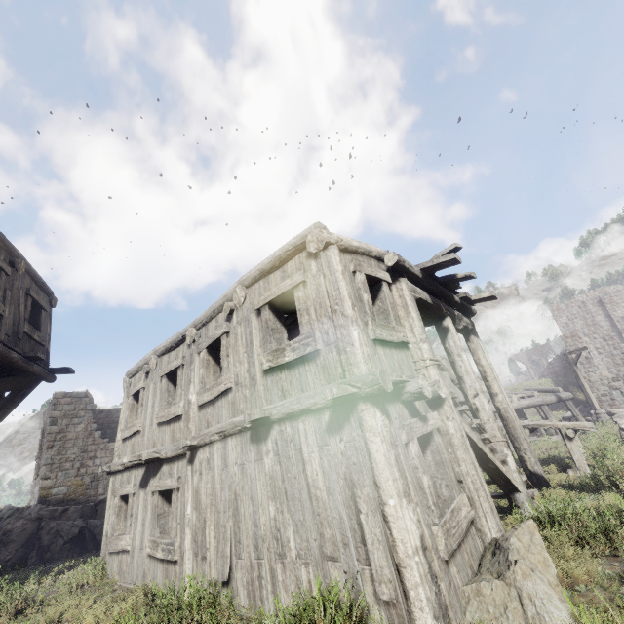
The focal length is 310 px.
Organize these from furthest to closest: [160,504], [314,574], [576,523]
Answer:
[160,504]
[576,523]
[314,574]

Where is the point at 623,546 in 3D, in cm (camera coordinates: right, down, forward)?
(415, 312, 416)

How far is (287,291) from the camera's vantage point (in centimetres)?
551

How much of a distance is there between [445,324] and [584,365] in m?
26.6

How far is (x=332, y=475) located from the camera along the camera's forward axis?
4160mm

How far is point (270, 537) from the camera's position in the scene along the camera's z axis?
4637 mm

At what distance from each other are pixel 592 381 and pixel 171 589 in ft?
91.5

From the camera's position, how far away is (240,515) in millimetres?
5160

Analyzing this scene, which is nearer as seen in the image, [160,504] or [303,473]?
[303,473]

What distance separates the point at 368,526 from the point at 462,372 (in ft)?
16.1

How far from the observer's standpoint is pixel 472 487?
489 cm

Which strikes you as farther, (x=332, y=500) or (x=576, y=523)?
(x=576, y=523)

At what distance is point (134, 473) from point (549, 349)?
9150cm

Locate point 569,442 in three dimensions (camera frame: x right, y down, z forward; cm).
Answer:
(777, 392, 940)

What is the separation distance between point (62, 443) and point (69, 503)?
333 cm

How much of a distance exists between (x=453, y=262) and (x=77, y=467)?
22.9 meters

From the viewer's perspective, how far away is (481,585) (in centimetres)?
354

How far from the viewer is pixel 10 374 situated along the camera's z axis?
9.84 meters

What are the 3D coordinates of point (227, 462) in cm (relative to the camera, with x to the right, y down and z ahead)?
(-154, 274, 568)

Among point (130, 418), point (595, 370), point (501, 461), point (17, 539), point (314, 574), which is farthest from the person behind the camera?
point (595, 370)

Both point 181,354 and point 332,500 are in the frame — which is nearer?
point 332,500

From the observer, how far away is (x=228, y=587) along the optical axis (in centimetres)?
498

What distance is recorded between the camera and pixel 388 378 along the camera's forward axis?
4.02 meters
